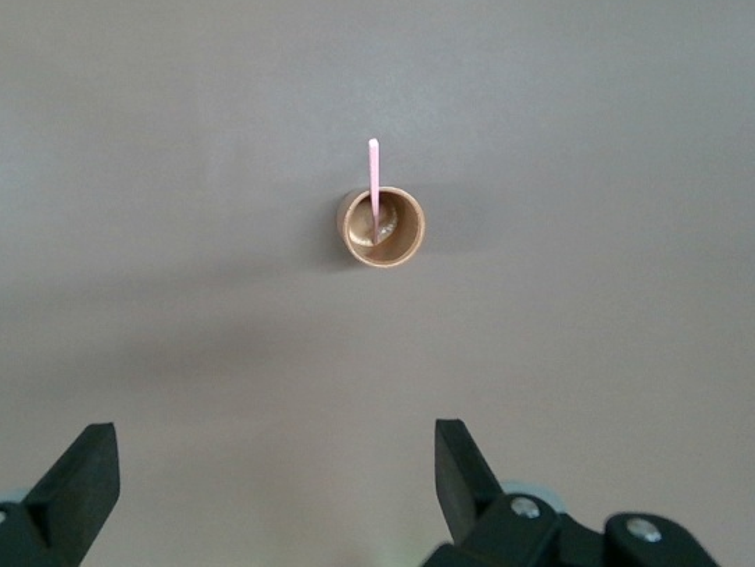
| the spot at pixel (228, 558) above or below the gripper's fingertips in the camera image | below |
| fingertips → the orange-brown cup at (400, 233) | 44.4 cm |
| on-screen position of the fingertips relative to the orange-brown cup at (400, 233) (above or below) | below |
